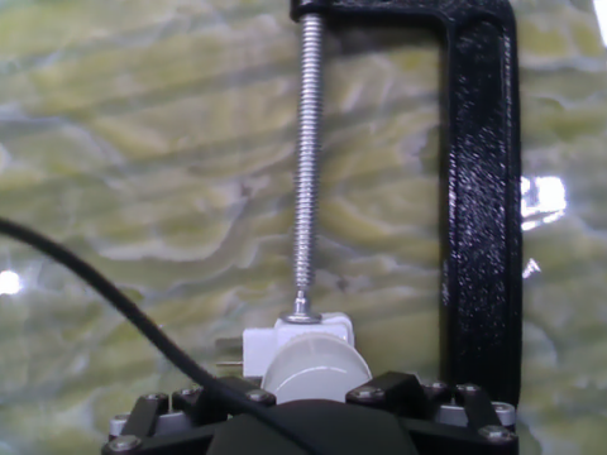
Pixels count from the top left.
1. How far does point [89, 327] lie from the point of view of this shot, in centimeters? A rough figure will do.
about 35 centimeters
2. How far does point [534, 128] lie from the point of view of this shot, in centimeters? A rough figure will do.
about 34 centimeters
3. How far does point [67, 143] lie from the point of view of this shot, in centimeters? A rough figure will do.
about 35 centimeters
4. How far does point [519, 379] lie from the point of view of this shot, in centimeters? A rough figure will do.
about 32 centimeters
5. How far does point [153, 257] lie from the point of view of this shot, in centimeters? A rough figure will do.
about 35 centimeters
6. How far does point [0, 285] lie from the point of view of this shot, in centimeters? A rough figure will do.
about 35 centimeters
